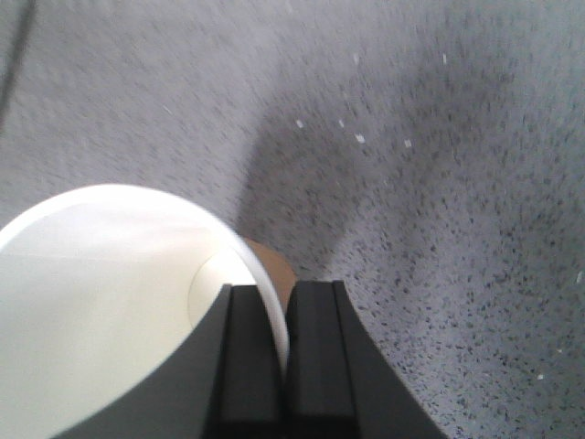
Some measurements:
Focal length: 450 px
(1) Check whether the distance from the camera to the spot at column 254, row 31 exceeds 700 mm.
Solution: No
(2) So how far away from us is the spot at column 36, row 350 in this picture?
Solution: Approximately 127 mm
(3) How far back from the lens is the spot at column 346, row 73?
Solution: Approximately 299 mm
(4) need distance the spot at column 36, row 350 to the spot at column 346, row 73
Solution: Approximately 241 mm
